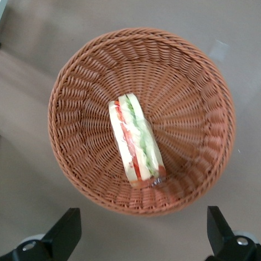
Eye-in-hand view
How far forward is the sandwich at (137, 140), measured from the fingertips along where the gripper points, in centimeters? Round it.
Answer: 14
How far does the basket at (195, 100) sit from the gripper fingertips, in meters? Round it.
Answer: 0.24
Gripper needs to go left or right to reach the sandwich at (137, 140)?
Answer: left
